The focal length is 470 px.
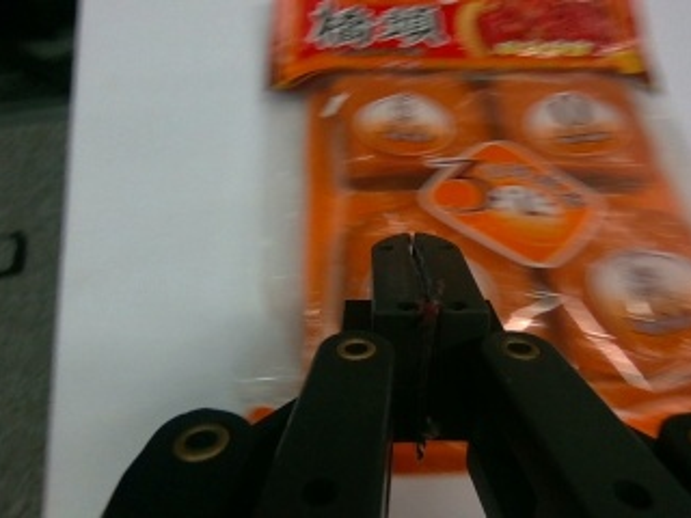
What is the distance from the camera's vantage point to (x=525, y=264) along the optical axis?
0.140m

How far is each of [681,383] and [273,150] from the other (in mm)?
166

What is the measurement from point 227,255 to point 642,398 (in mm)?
137

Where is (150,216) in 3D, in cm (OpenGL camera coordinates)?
(-7.4, 1.6, -18.2)

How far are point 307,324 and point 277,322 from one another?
12 millimetres

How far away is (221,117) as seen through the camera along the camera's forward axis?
213 millimetres

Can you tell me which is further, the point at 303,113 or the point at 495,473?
the point at 303,113

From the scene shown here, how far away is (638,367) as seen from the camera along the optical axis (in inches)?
4.86

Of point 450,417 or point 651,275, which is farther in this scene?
point 651,275

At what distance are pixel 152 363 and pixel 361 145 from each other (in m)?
0.104

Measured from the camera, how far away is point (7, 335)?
0.947 metres

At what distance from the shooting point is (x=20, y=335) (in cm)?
94.5

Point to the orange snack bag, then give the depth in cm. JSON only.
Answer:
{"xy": [512, 216], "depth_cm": 15.1}

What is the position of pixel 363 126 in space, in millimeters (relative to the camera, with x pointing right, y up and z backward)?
(7, 51, -180)

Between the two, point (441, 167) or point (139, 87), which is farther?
point (139, 87)

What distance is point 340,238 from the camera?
0.155m

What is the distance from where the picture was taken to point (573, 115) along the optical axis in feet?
0.599

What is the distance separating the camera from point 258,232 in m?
0.177
